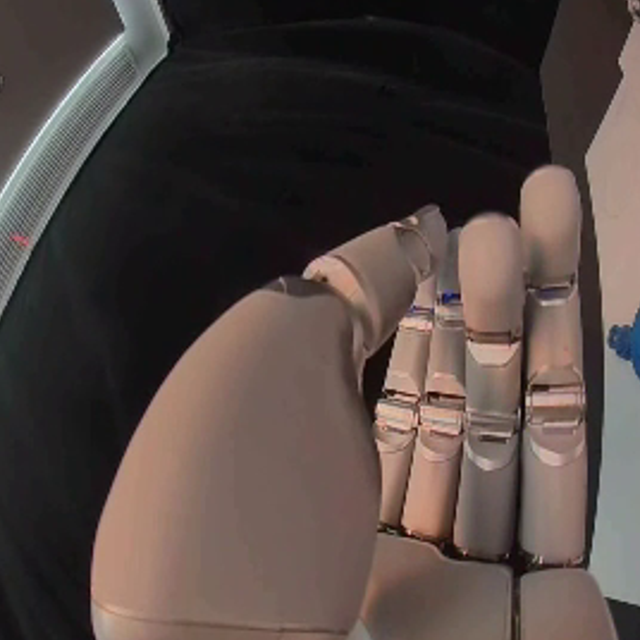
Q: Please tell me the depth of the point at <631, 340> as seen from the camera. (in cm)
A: Looks like 17.3 centimeters.
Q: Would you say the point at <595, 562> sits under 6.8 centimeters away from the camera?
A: no
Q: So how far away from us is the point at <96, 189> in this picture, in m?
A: Roughly 0.923 meters from the viewpoint.
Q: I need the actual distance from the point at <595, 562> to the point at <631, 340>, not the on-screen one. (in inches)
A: roughly 5.6 inches
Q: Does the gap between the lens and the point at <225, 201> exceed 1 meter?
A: no
